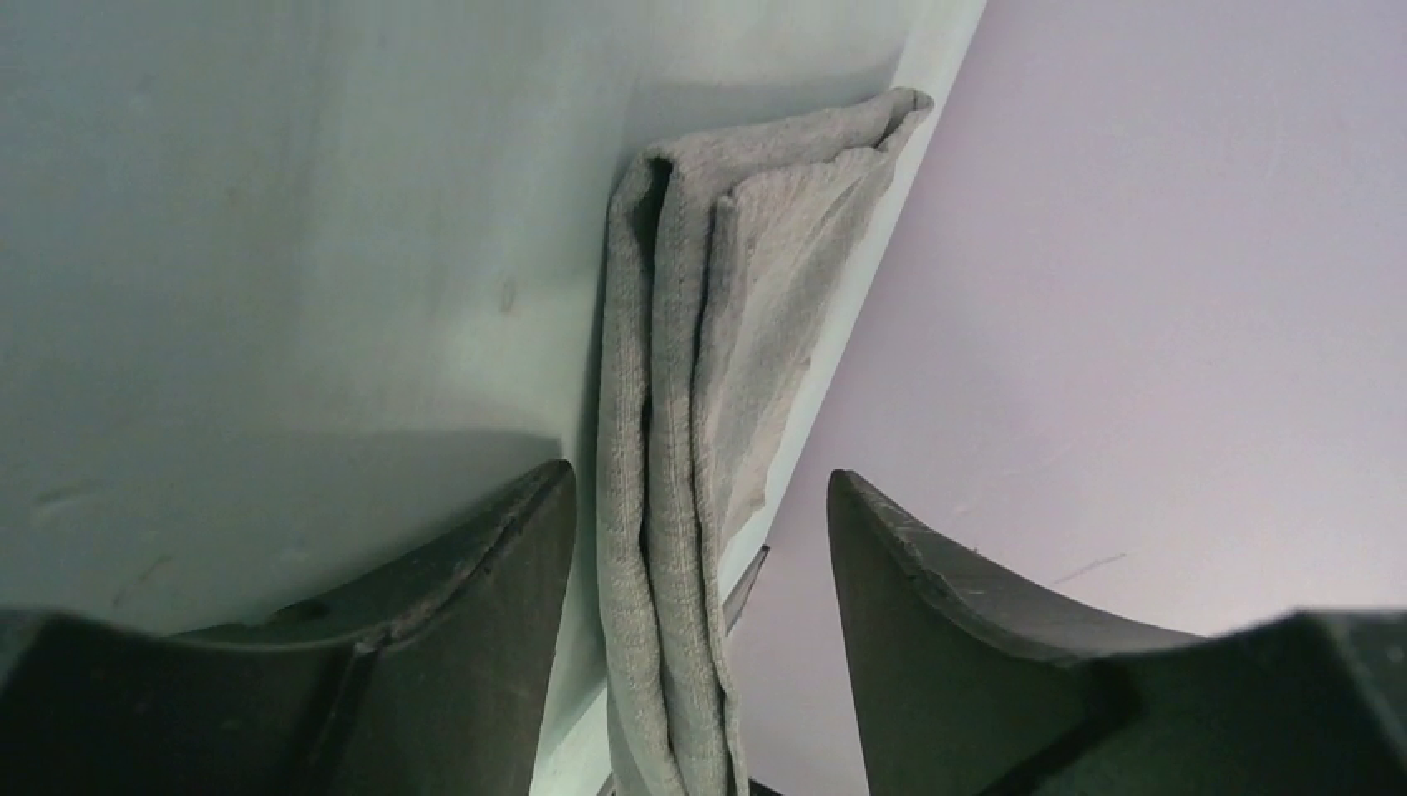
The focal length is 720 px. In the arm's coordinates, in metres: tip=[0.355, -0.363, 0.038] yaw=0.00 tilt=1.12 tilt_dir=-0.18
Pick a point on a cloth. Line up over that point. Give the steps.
Cloth: pixel (745, 199)
Going straight down, the gripper lands at: (635, 457)
Error right in the image ≈ 0.044 m
Error up in the image ≈ 0.037 m
Image right, in the arm's axes = (cos(yaw), sin(yaw)) = (cos(0.00), sin(0.00)) = (1.000, 0.000)
Image up, in the arm's axes = (-sin(yaw), cos(yaw)) = (0.000, 1.000)
Move = error right × image right + error up × image up = 0.044 × (1.000, 0.000) + 0.037 × (0.000, 1.000) = (0.044, 0.037) m
Goal = tip + move = (0.355, -0.363) + (0.044, 0.037) = (0.399, -0.326) m
Length of the move = √(0.044² + 0.037²) = 0.057 m
Already lined up (within 0.02 m)? 0.057 ≥ 0.02, so no
